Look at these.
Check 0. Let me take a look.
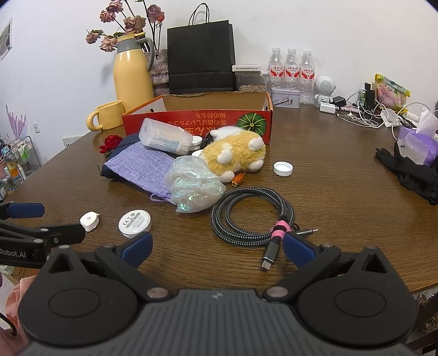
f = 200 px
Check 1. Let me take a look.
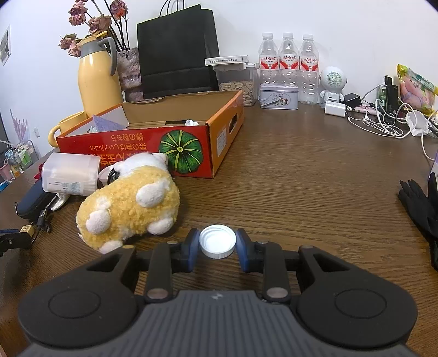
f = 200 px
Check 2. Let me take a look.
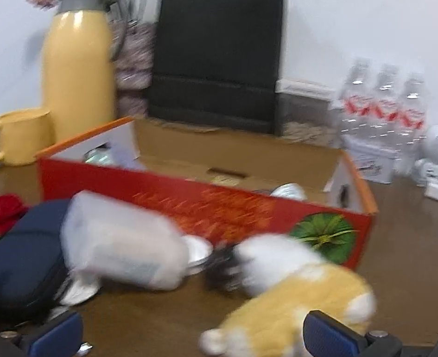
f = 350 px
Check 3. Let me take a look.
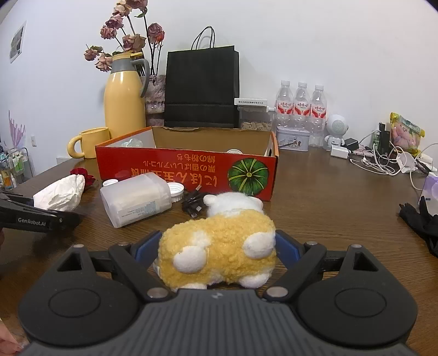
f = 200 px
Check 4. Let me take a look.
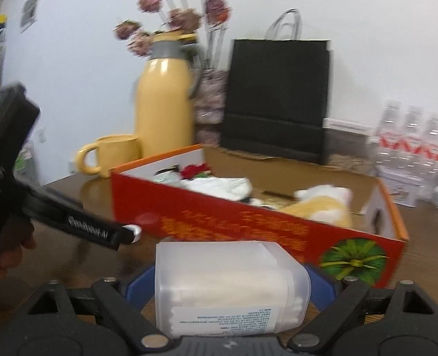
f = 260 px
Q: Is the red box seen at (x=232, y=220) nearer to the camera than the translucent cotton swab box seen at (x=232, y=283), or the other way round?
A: The translucent cotton swab box.
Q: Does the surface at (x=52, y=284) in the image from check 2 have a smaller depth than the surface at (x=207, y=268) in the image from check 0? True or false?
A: False.
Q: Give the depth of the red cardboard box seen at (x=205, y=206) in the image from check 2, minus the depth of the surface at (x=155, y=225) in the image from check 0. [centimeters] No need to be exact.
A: 6 centimetres.
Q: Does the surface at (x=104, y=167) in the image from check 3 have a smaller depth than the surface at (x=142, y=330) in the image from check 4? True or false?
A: False.
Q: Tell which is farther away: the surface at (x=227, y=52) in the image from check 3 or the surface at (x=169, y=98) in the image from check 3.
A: The surface at (x=169, y=98) in the image from check 3.
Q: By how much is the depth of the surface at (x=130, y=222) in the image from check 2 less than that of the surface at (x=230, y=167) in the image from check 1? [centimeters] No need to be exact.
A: 4 centimetres.
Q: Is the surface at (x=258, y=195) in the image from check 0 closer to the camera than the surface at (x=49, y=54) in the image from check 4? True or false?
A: True.
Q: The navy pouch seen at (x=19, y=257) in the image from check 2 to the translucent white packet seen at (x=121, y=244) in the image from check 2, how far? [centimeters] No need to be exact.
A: 8 centimetres.
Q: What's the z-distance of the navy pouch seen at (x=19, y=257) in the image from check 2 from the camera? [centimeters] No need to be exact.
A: 22 centimetres.
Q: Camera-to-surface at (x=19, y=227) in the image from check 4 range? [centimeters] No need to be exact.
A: 16 centimetres.
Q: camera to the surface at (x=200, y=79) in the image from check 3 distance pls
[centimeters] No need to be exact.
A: 62 centimetres.
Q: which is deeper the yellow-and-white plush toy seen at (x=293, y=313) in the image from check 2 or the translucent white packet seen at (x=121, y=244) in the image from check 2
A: The translucent white packet.
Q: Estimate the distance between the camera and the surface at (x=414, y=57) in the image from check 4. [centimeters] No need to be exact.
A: 47 centimetres.
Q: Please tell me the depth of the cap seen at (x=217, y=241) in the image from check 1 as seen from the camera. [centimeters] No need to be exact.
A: 14 centimetres.
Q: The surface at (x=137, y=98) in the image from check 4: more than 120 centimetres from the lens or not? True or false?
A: False.
